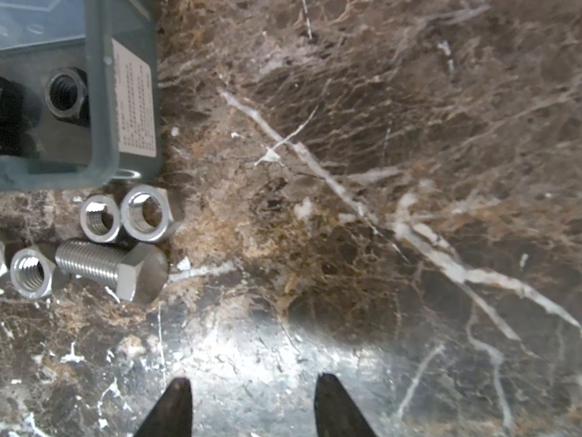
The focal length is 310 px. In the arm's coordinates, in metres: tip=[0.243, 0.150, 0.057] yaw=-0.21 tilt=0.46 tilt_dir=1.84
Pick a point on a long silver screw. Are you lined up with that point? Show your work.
Long silver screw: pixel (134, 273)
Spot straight below the gripper: (275, 327)
Gap right in the picture ~ -0.054 m
Gap up in the picture ~ 0.026 m
Picture right, in the arm's axes = (cos(yaw), sin(yaw)) = (cos(-0.21), sin(-0.21)) = (0.978, -0.208)
Picture up, in the arm's axes = (-sin(yaw), cos(yaw)) = (0.208, 0.978)
Move = gap right * picture right + gap up * picture up = -0.054 * (0.978, -0.208) + 0.026 * (0.208, 0.978) = (-0.047, 0.037) m
New position = tip + move = (0.243, 0.150) + (-0.047, 0.037) = (0.196, 0.187) m
Distance to move = sqrt((-0.047)**2 + 0.037**2) = 0.060 m
Lined up (within 0.02 m)? 0.060 >= 0.02, so no
